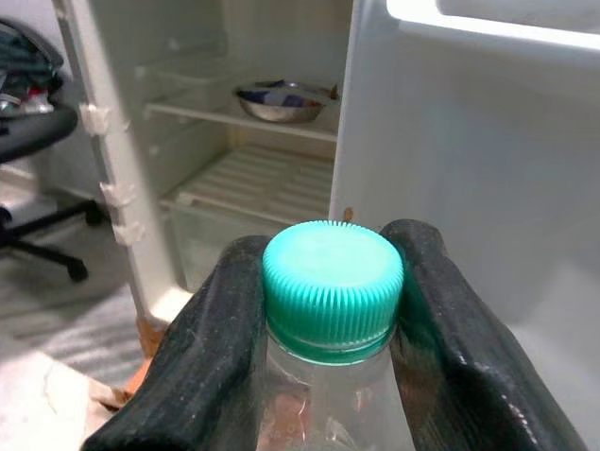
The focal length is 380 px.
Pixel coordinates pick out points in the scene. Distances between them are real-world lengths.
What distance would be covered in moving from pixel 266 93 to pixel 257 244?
552 mm

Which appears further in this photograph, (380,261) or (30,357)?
(30,357)

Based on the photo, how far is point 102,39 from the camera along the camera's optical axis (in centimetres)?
52.5

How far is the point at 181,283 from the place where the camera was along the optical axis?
83.4 cm

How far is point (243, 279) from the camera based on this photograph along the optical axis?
0.235ft

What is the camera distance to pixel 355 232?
0.282ft

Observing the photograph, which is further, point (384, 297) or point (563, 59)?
point (563, 59)

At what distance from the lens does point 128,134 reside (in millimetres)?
609

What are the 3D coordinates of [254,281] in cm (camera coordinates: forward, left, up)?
(7.3, 0.9, -1.1)

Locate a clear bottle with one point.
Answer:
(319, 406)

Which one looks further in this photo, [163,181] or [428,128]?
[163,181]

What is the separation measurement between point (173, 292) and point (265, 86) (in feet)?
1.55

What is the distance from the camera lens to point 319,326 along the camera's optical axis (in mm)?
70

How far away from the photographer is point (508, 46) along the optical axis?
176 millimetres

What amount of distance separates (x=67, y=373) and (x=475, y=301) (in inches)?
43.52

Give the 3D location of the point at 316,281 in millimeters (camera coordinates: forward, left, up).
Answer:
(71, -3, -10)

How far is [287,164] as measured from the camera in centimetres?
82.3

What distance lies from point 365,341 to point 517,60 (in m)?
0.17
